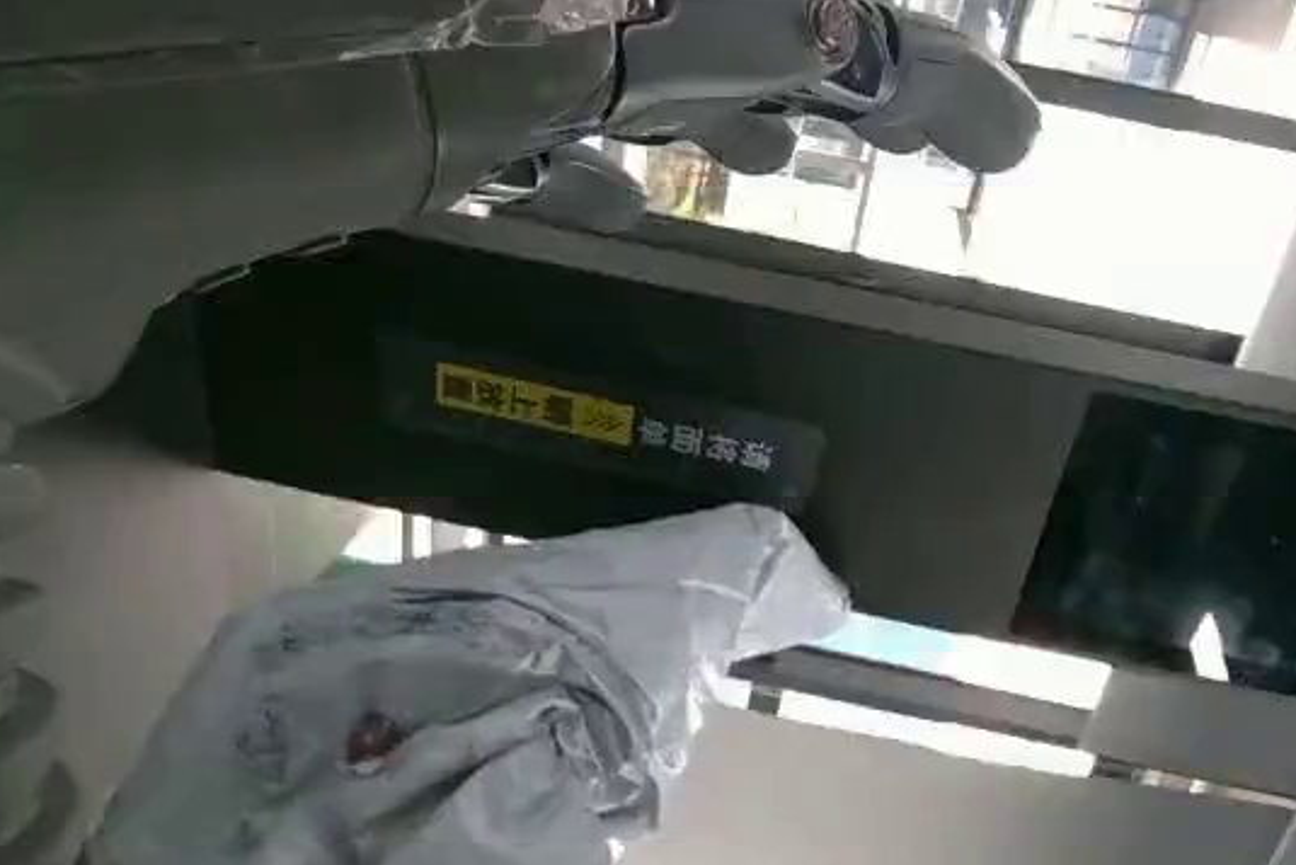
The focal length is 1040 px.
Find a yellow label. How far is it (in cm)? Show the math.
Position in the image: (483, 393)
Opposite edges: (438, 383), (634, 426)
Size in the image = √((634 − 438)² + (426 − 383)²) = 201 px
True size ≈ 9.6 cm
Depth = focal length × true size / size in the image = 1040 × 9.6 / 201 = 49.7 cm
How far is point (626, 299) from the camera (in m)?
0.455
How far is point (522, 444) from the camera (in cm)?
49.6
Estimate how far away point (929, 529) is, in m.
0.481
